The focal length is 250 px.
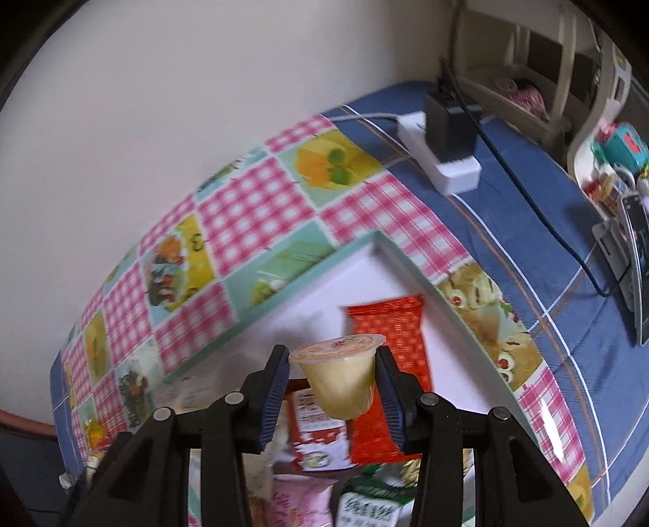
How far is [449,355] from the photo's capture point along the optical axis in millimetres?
168

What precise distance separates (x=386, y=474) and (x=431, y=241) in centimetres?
19.2

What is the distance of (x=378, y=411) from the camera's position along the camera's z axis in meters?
0.147

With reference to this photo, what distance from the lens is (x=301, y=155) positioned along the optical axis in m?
0.284

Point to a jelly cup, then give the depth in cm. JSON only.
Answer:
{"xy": [339, 379], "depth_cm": 10.5}

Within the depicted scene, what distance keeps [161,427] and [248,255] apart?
21.3 centimetres

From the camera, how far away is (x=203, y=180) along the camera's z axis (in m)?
0.311

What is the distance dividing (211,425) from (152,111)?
1.130 ft

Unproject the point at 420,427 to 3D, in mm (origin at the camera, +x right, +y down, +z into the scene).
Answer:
(29, 46, 67)

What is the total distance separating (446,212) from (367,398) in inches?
7.36

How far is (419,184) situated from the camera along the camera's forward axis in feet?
0.765

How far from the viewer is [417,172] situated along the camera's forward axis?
0.783 ft

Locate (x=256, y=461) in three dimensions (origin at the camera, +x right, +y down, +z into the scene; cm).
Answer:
(-5.3, 13.0, 14.6)

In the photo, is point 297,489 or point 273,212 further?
point 273,212

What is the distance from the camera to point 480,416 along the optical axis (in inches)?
2.69

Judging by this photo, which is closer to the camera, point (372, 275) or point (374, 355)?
point (374, 355)

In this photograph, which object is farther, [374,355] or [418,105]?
[418,105]

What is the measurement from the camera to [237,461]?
5.0cm
